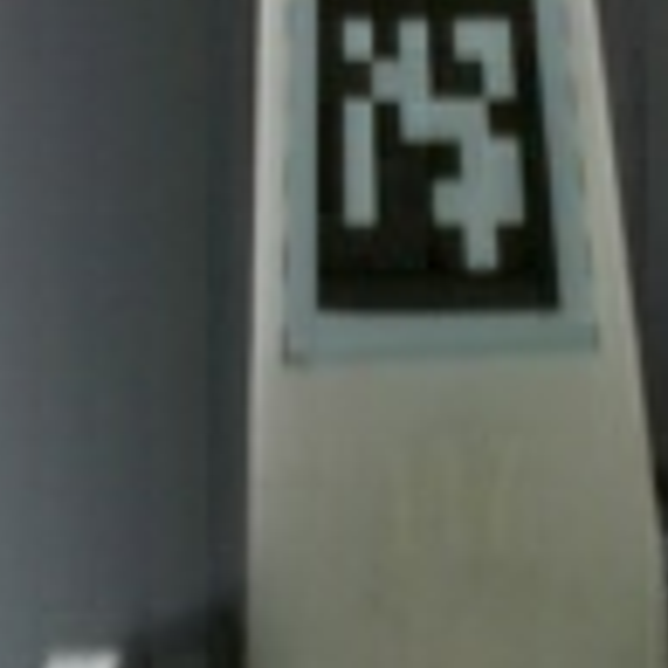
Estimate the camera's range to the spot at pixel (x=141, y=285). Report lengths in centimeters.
41.0 cm
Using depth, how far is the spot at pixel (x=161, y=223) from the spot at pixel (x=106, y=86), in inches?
1.7 in
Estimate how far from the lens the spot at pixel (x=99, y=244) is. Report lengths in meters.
0.396 m
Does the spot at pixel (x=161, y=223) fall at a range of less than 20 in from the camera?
Yes
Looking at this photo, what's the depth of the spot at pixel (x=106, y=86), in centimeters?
35.9 cm
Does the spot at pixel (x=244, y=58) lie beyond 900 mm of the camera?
No
